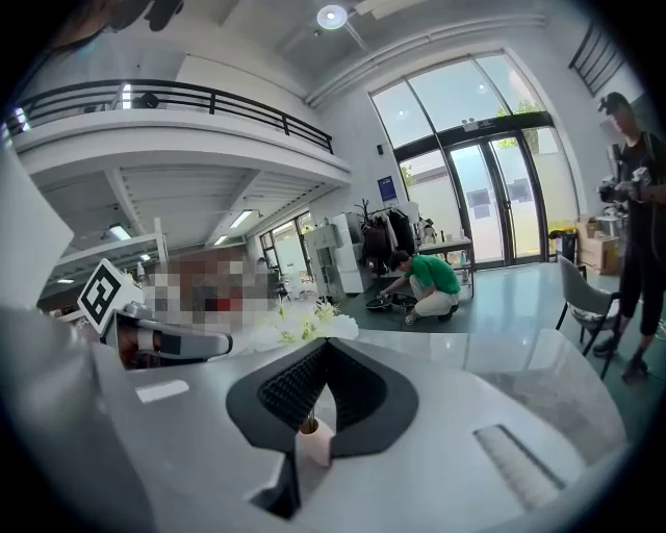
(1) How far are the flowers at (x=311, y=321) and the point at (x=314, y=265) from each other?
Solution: Around 365 cm, point to point.
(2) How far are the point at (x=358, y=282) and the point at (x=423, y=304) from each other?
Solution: Around 162 cm, point to point.
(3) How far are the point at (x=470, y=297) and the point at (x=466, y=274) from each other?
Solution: Around 34 cm, point to point.
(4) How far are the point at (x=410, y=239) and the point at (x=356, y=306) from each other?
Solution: Around 148 cm, point to point.
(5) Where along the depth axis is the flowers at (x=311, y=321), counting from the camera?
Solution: 18 cm or so.
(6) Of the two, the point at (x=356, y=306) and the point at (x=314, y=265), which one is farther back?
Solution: The more distant is the point at (x=314, y=265).
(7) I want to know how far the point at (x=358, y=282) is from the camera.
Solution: Around 310 cm.
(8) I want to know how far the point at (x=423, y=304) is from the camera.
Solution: 154 cm.
